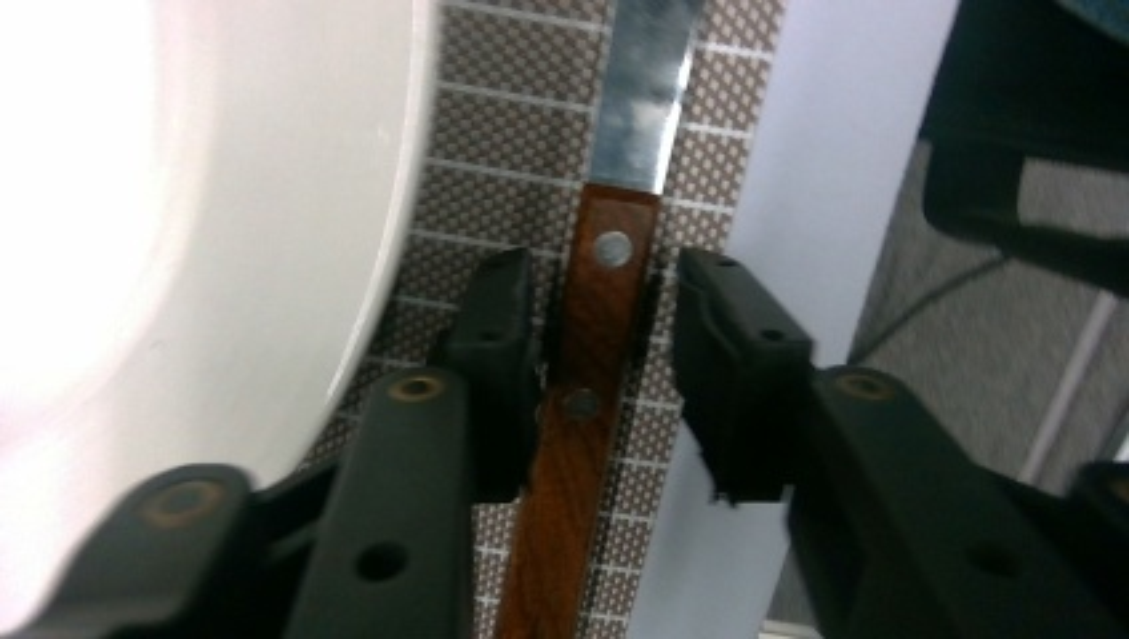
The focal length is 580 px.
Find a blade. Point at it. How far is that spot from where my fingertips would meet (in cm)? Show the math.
Where the fingertips would meet: pixel (616, 330), depth ≈ 11.2 cm
Blade: pixel (653, 41), depth ≈ 9.7 cm
Forward = object depth − fingertip depth = 9.7 − 11.2 = -1.5 cm
Right of the fingertips ≈ 0.5 cm
Down from the fingertips ≈ -4.9 cm
Total distance = √(forward² + right² + down²) = √((-1.5)² + 0.5² + (-4.9)²) = 5.1 cm
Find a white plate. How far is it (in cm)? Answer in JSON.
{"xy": [214, 131], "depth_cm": 9.1}
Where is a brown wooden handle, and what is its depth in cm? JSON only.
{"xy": [541, 592], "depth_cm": 11.7}
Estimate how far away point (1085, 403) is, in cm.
89.3
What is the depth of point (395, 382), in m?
0.073
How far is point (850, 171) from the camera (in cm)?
10.3
